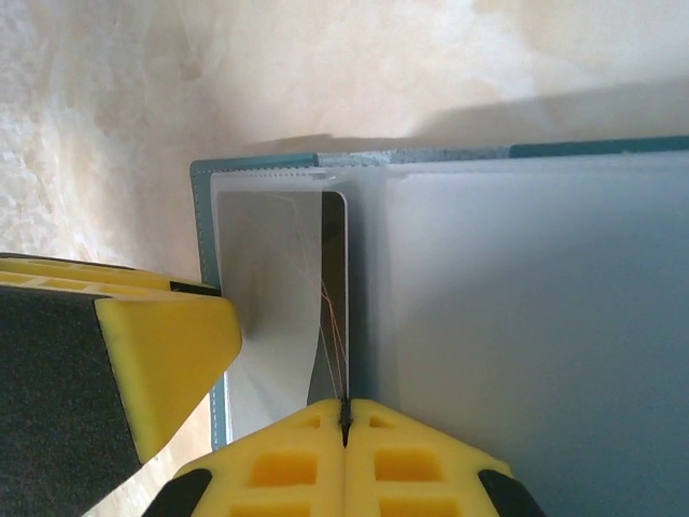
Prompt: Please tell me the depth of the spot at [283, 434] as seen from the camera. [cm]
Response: Approx. 7.4 centimeters

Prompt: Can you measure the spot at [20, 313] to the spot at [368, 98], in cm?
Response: Approx. 7.8 centimeters

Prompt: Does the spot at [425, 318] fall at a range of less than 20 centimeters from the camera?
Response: Yes

